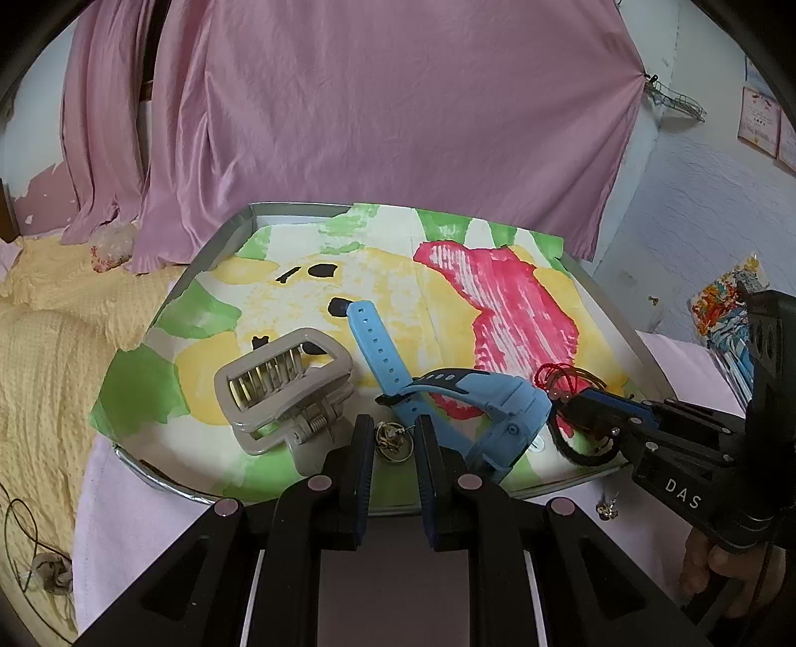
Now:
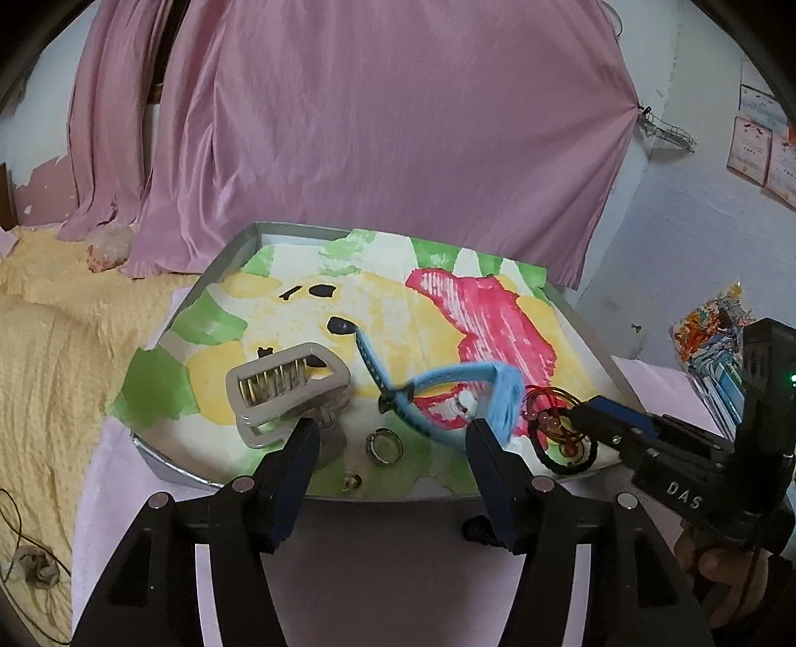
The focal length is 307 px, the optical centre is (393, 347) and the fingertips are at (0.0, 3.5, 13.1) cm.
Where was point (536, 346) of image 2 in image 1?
[556, 321]
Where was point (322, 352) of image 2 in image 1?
[319, 337]
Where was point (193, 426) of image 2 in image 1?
[183, 429]
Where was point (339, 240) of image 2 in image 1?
[339, 216]
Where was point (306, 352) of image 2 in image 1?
[301, 339]
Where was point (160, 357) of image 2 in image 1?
[145, 356]
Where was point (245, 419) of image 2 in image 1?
[238, 425]
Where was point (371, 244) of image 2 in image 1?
[375, 218]
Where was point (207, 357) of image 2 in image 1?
[198, 351]
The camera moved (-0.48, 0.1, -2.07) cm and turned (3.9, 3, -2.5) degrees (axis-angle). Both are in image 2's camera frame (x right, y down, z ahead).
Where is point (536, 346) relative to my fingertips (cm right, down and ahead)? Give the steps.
Same point in image 1: (556, 321)
Lens distortion: too large to triangulate
Estimated depth ≈ 28.1 cm
Right of the camera ≈ 14.1 cm
Down from the camera ≈ -0.1 cm
Offset = (right, down, depth) - fingertips = (14.1, -0.1, 28.1) - (0.0, 3.5, 13.1) = (14.1, -3.6, 15.0) cm
Would closing now pinch that exact spot? no
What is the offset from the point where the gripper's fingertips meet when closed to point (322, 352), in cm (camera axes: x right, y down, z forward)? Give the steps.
Same point in image 1: (319, 337)
Lens distortion: small
Without the rotation = (319, 337) rotated by (-3.9, -3, 2.5) degrees = (302, 354)
Parallax in x = 302 - 322 = -20 px
Pixels from centre = 302 - 393 = -91 px
Depth = (focal length · move right - pixels from centre · move ahead) / parallax = (307 · (-0.48) - (-91) · (-2.07)) / (-20) = (-147.36 - 188.37) / (-20) = -335.73 / (-20) = 16.8 cm
Right of the camera = (x - centre x) · depth / focal length = (322 - 393) · 16.8 / 307 = -3.9 cm
Down from the camera = (y - centre y) · depth / focal length = (352 - 347) · 16.8 / 307 = 0.3 cm
Offset = (right, down, depth) - fingertips = (-3.9, 0.3, 16.8) - (0.0, 3.5, 13.1) = (-3.9, -3.2, 3.7) cm
Would closing now pinch that exact spot? no
